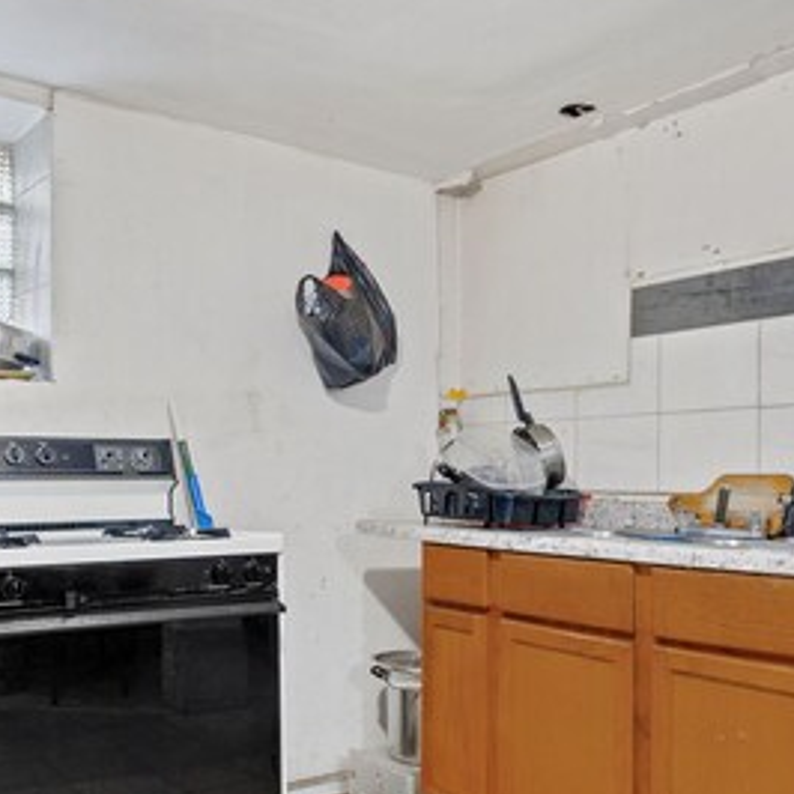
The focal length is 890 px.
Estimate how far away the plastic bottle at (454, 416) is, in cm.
341.6
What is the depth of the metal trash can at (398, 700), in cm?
293.8
